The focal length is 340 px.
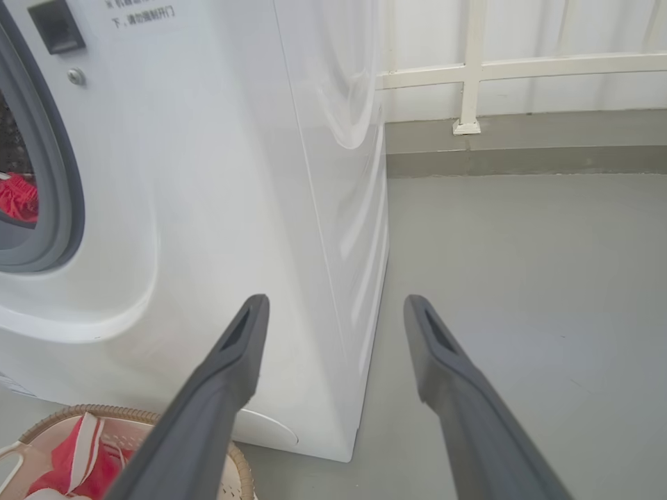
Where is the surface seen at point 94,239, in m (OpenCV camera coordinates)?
(-0.176, -0.007, 0.244)

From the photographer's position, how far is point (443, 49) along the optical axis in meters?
0.804

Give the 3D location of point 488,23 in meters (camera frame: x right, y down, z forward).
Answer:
(0.358, -0.527, 0.784)

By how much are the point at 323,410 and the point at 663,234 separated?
27.83 inches

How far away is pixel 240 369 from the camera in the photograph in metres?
0.070

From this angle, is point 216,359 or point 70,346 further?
point 70,346

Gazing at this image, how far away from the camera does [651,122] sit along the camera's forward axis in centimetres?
82.1

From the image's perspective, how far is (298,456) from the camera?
0.400 meters

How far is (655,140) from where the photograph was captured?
0.752 metres

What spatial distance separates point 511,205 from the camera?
2.442 feet

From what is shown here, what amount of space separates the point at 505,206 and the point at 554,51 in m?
0.404

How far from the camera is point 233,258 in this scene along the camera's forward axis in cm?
19.4

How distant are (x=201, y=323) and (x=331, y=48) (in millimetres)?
219

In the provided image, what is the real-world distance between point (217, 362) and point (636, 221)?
0.842 meters

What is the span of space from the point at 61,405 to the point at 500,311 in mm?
700

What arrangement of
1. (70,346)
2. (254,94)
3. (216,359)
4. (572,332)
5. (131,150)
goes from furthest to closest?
1. (572,332)
2. (70,346)
3. (131,150)
4. (254,94)
5. (216,359)

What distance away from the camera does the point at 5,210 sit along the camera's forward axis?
320 mm

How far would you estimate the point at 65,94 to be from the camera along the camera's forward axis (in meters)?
0.170

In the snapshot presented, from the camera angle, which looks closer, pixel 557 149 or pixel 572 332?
pixel 572 332

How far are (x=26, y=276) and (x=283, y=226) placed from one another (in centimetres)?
29.5

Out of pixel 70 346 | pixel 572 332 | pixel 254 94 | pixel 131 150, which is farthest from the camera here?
pixel 572 332

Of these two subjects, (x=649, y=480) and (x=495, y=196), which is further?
(x=495, y=196)

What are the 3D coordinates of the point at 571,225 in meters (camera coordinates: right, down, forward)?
(0.462, -0.047, 0.666)
